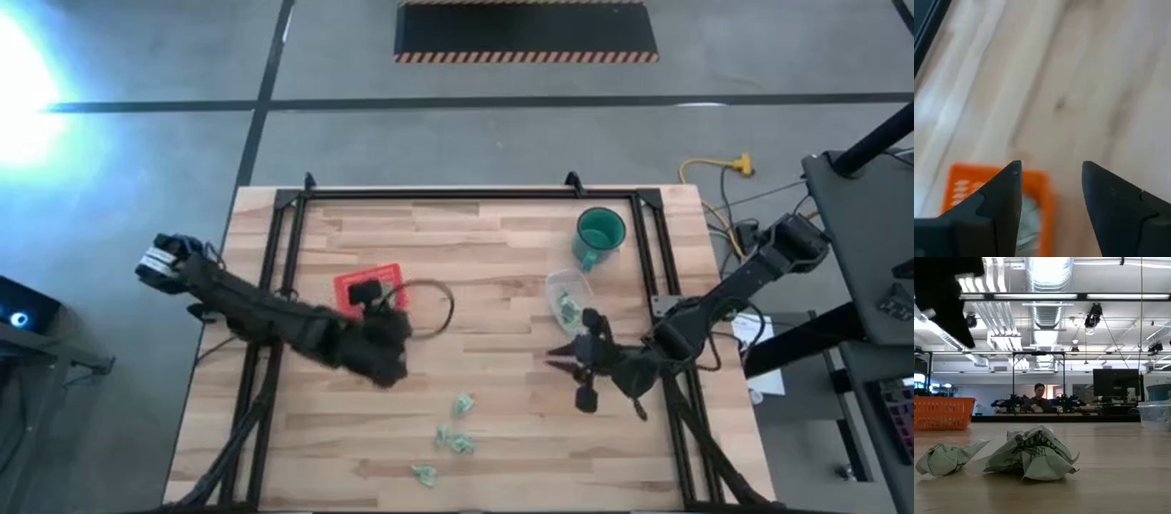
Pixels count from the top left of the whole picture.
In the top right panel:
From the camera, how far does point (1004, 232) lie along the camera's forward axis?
2.66 inches

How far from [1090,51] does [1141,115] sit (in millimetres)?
99

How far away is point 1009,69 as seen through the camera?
319 millimetres

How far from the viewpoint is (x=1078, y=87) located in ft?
0.898

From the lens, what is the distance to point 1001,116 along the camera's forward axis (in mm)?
301

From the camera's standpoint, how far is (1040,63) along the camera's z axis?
0.996 feet

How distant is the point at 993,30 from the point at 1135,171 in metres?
0.282

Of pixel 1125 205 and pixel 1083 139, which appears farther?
pixel 1083 139

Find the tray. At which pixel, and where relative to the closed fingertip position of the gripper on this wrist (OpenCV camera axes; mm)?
[1045, 207], offset (-2, 45, 81)

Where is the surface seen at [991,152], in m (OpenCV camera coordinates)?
(-0.065, 0.030, 0.291)

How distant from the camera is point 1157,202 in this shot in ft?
0.224

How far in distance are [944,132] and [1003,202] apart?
0.963ft

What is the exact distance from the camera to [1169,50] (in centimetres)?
24.8

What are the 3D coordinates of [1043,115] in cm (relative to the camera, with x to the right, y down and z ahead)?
(0.1, -1.6, 28.0)

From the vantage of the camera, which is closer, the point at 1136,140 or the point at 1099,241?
the point at 1099,241

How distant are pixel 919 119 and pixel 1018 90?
17.6 centimetres

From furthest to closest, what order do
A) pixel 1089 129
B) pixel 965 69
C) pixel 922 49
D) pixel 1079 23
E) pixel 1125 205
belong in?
pixel 922 49 > pixel 965 69 > pixel 1079 23 > pixel 1089 129 > pixel 1125 205

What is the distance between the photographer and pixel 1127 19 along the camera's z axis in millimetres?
276
